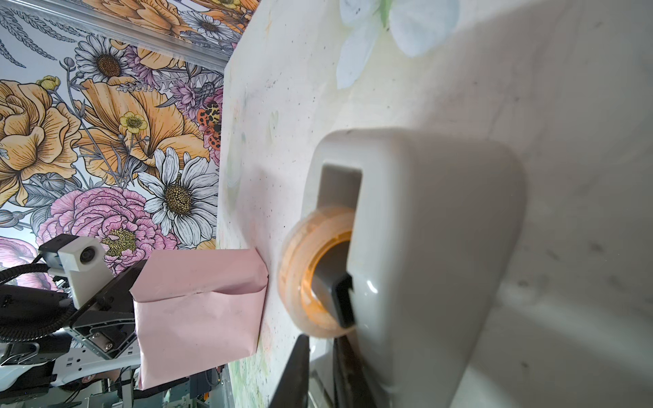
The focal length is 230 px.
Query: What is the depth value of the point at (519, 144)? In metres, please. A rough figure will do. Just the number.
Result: 0.07
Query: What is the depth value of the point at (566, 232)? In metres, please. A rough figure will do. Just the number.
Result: 0.06
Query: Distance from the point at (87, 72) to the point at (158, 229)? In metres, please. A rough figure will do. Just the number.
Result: 0.46
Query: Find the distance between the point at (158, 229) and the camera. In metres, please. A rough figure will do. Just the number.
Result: 0.82
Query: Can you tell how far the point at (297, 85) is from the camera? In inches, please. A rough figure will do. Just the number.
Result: 9
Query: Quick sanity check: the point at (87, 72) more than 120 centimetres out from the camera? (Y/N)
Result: N
